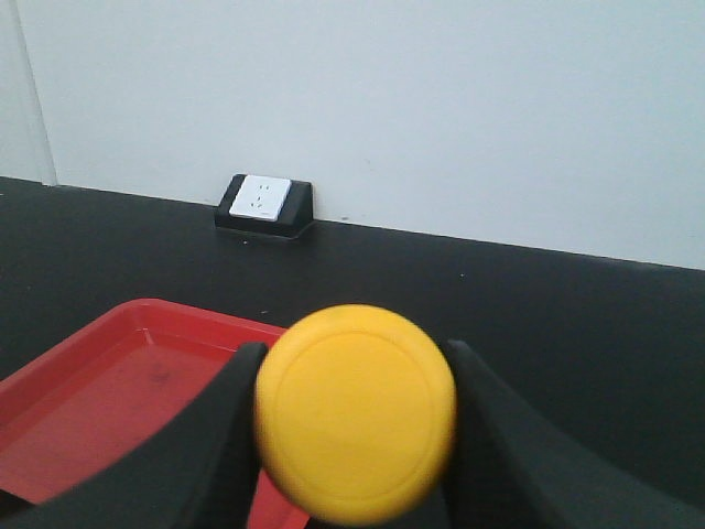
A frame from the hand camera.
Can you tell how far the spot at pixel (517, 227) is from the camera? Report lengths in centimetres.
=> roughly 85.8 centimetres
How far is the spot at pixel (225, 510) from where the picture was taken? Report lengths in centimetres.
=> roughly 7.5 centimetres
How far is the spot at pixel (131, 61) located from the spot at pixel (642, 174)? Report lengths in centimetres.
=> roughly 84.2 centimetres
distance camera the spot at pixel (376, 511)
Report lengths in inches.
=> roughly 3.8 inches
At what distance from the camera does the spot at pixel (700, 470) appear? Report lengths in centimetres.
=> roughly 46.5 centimetres
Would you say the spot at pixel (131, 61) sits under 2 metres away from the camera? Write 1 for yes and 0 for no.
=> 1
